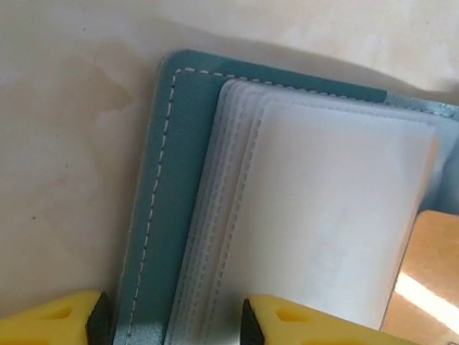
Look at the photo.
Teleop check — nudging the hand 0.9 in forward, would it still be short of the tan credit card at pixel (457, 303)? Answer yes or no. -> no
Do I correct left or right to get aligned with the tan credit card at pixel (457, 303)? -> right
